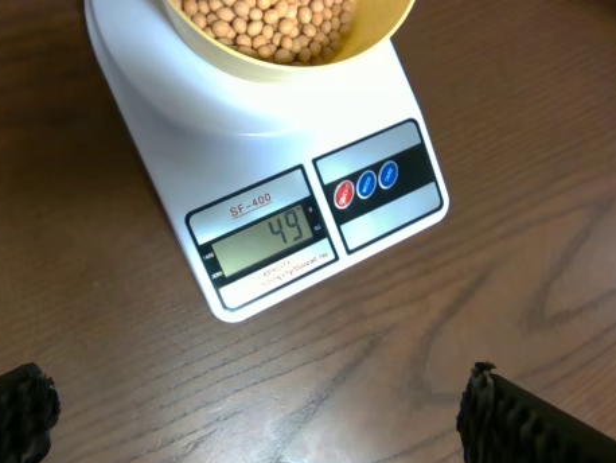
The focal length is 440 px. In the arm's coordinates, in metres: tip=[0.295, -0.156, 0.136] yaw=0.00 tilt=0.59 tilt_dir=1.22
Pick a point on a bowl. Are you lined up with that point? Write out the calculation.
Bowl: pixel (386, 19)
Spot straight below the gripper: (201, 329)
Gap right in the picture ~ 0.064 m
Gap up in the picture ~ 0.134 m
Picture right, in the arm's axes = (cos(yaw), sin(yaw)) = (cos(0.00), sin(0.00)) = (1.000, 0.000)
Picture up, in the arm's axes = (-sin(yaw), cos(yaw)) = (0.000, 1.000)
Move = gap right * picture right + gap up * picture up = 0.064 * (1.000, 0.000) + 0.134 * (0.000, 1.000) = (0.064, 0.134) m
Goal = tip + move = (0.295, -0.156) + (0.064, 0.134) = (0.359, -0.022) m
Distance to move = sqrt(0.064**2 + 0.134**2) = 0.148 m
Lined up (within 0.02 m)? 0.148 >= 0.02, so no
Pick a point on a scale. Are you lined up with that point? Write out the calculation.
Scale: pixel (291, 163)
Spot straight below the gripper: (201, 329)
Gap right in the picture ~ 0.041 m
Gap up in the picture ~ 0.087 m
Picture right, in the arm's axes = (cos(yaw), sin(yaw)) = (cos(0.00), sin(0.00)) = (1.000, 0.000)
Picture up, in the arm's axes = (-sin(yaw), cos(yaw)) = (0.000, 1.000)
Move = gap right * picture right + gap up * picture up = 0.041 * (1.000, 0.000) + 0.087 * (0.000, 1.000) = (0.041, 0.087) m
Goal = tip + move = (0.295, -0.156) + (0.041, 0.087) = (0.336, -0.069) m
Distance to move = sqrt(0.041**2 + 0.087**2) = 0.096 m
Lined up (within 0.02 m)? 0.096 >= 0.02, so no
